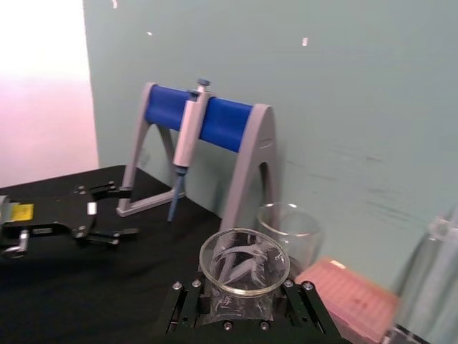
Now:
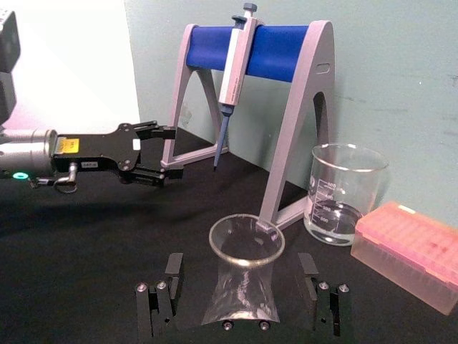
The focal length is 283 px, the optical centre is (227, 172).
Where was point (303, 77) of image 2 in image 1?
[248, 151]
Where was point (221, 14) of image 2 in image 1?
[180, 75]
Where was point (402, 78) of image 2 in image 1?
[332, 152]
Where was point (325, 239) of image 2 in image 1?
hidden
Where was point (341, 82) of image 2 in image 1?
[284, 148]
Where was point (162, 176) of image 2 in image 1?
[116, 242]
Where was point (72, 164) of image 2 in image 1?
[24, 231]
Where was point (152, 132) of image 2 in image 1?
[107, 192]
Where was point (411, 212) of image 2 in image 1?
[341, 267]
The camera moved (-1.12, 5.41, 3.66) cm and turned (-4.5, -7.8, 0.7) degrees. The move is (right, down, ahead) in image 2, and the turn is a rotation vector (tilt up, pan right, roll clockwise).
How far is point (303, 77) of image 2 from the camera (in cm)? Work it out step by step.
Same point in image 1: (248, 151)
Lens distortion: small
Without the rotation = (248, 151) rotated by (4.5, 7.8, -0.7) degrees = (287, 127)
Parallax in y = 127 - 77 = 50 px
Pixels from centre = 127 - 172 = -45 px
Depth = (focal length · move down - pixels from centre · move ahead) / parallax = (283 · 5.41 - (-45) · 3.66) / 50 = (1531.03 - (-164.7)) / 50 = 1695.73 / 50 = 33.9 cm
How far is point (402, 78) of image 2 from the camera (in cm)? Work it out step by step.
Same point in image 1: (332, 152)
Lens distortion: small
Without the rotation = (332, 152) rotated by (4.5, 7.8, -0.7) degrees = (379, 126)
Parallax in y = 126 - 78 = 48 px
Pixels from centre = 126 - 172 = -46 px
Depth = (focal length · move down - pixels from centre · move ahead) / parallax = (283 · 5.41 - (-46) · 3.66) / 48 = (1531.03 - (-168.36)) / 48 = 1699.39 / 48 = 35.4 cm
